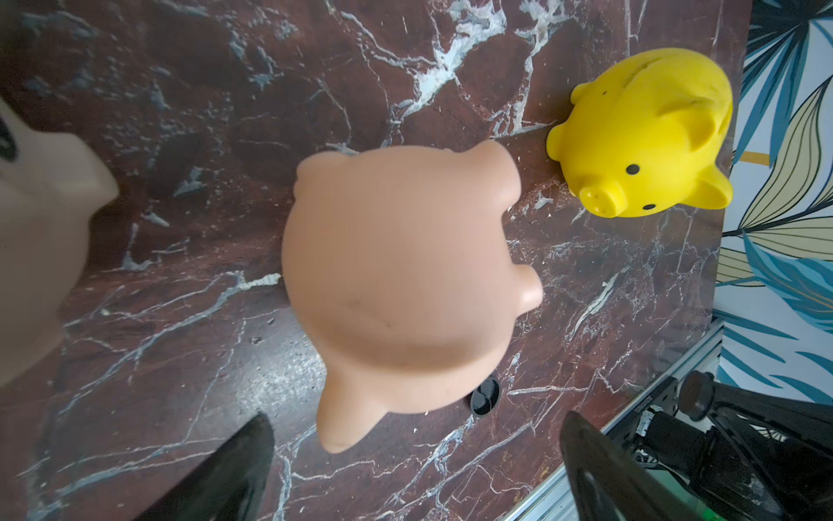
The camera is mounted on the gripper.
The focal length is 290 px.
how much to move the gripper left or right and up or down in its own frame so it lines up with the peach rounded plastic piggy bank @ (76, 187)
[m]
0.116 m left and 0.064 m up

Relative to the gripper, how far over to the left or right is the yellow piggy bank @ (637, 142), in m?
0.147 m right

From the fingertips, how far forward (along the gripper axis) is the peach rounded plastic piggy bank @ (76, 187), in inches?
1.5 in

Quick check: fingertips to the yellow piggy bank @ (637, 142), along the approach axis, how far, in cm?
14.2 cm

